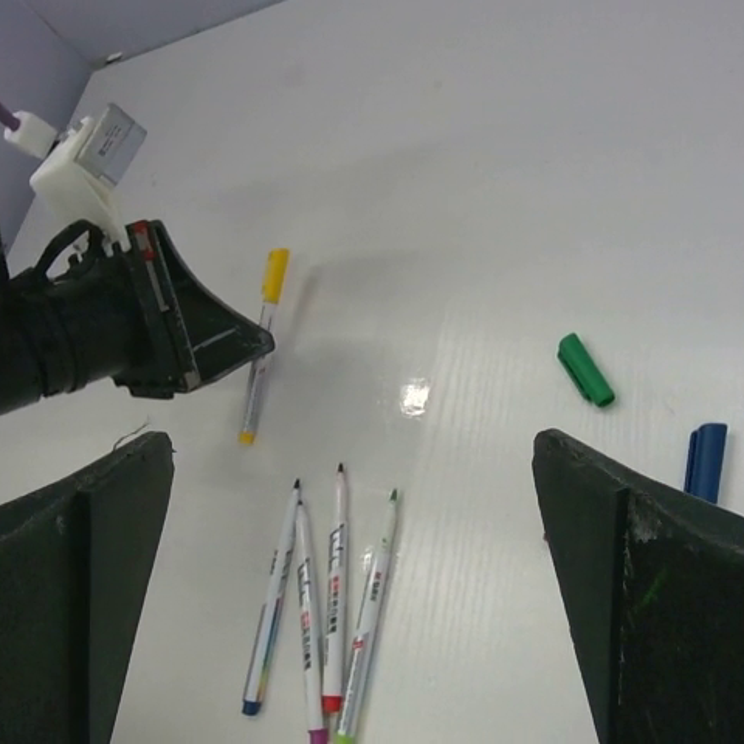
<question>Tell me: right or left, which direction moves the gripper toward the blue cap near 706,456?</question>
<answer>right</answer>
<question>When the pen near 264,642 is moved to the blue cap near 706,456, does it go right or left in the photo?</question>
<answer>right</answer>
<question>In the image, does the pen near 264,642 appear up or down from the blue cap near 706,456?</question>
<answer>down</answer>
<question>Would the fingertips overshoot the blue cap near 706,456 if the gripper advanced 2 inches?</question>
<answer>no</answer>
